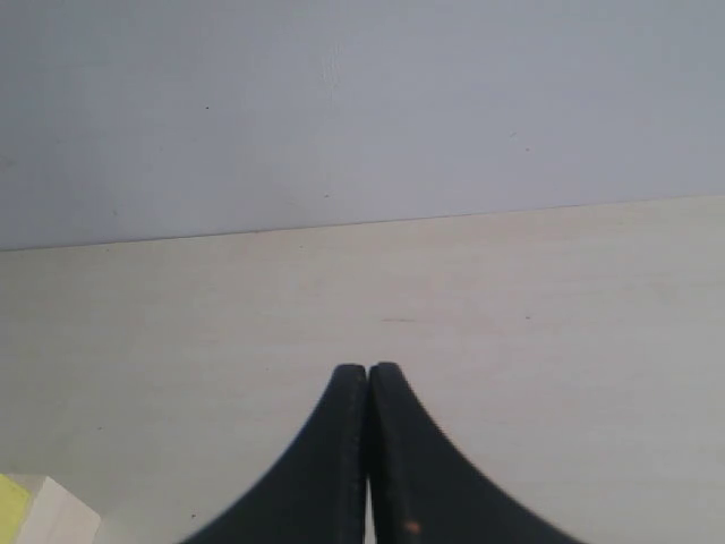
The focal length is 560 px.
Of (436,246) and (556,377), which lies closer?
(556,377)

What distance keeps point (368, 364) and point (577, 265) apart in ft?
0.746

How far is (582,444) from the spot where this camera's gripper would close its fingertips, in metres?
0.365

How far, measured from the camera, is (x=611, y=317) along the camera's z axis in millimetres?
502

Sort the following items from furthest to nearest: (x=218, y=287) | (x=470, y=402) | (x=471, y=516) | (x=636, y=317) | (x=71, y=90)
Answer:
(x=218, y=287)
(x=71, y=90)
(x=636, y=317)
(x=470, y=402)
(x=471, y=516)

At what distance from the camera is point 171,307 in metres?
0.596

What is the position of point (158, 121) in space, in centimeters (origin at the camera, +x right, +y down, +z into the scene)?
(-20.2, -12.8, 56.0)

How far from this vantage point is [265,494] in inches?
2.82

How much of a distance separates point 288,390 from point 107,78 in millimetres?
335

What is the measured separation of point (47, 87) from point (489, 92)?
42.0 centimetres

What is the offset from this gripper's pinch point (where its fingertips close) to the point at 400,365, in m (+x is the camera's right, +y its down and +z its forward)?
(0.034, 0.070, 0.380)

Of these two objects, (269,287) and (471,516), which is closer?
(471,516)

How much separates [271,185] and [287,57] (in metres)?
0.153

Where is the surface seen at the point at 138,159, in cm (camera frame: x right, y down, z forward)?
(-23.6, -9.6, 59.6)

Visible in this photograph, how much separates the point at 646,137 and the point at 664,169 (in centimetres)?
4.8

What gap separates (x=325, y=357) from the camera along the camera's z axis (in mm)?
519

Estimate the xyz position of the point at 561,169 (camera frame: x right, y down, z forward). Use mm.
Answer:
(205, -83, 575)

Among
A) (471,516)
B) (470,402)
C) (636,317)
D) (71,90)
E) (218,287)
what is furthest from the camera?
(218,287)

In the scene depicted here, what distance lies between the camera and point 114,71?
523mm

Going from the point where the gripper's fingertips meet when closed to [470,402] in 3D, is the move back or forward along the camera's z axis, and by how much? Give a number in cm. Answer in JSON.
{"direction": "forward", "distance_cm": 34.4}

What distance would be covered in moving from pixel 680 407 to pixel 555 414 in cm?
9.3

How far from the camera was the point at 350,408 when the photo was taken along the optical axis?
0.312ft

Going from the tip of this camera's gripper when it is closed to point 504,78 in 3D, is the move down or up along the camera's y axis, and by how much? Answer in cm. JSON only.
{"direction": "up", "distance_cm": 18.8}

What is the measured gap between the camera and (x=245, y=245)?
2.132 feet

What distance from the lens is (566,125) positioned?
0.537 m

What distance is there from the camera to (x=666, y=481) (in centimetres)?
39.8

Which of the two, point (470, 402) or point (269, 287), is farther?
point (269, 287)
